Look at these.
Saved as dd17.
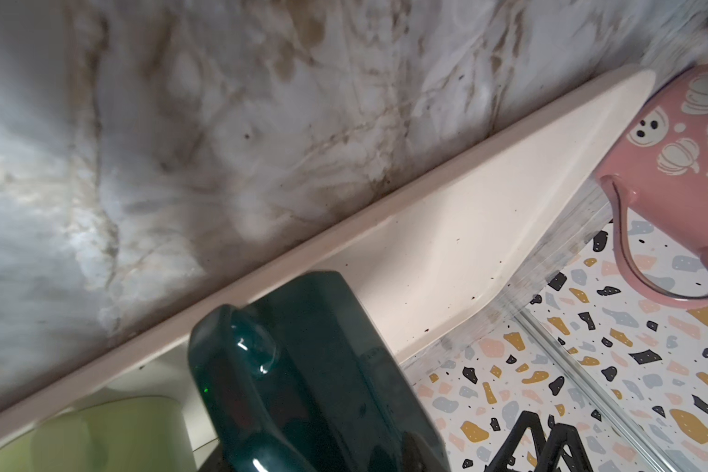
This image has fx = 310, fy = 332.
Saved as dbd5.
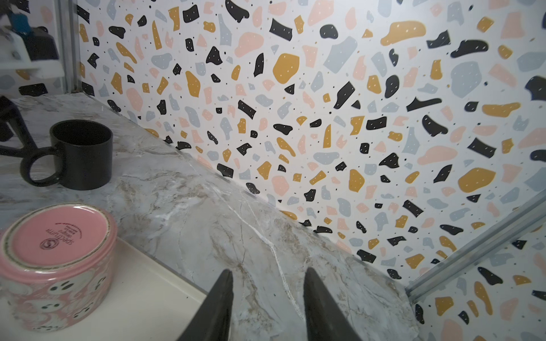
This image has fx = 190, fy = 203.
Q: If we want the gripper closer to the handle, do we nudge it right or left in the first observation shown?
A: right
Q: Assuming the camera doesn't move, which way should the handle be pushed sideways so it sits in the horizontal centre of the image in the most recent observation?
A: right
